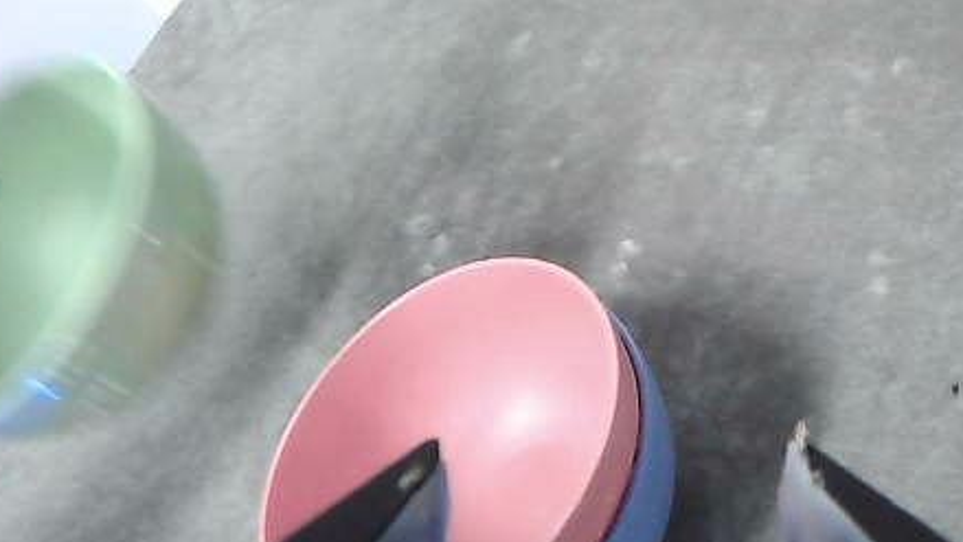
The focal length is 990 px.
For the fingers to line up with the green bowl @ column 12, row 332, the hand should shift 24.0 cm left.
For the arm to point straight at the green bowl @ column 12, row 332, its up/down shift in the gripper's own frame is 9.3 cm down.
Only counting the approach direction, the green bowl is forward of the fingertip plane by 24.6 cm.
